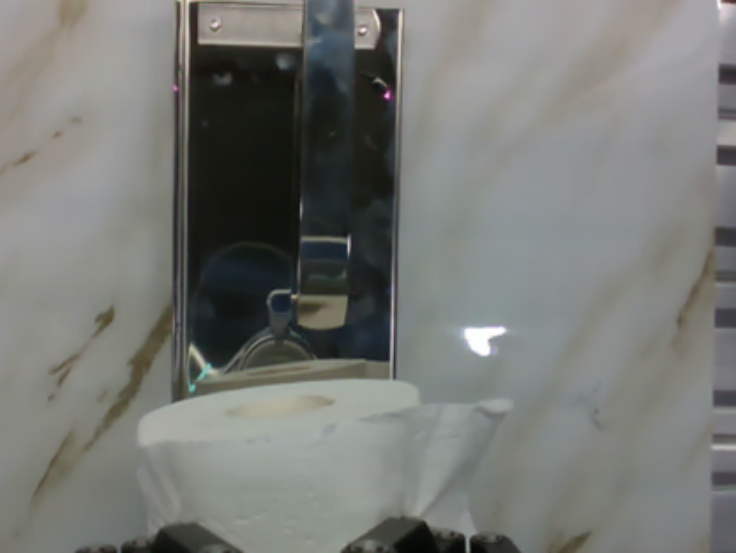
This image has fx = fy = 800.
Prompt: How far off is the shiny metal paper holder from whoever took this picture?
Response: 35.1 centimetres

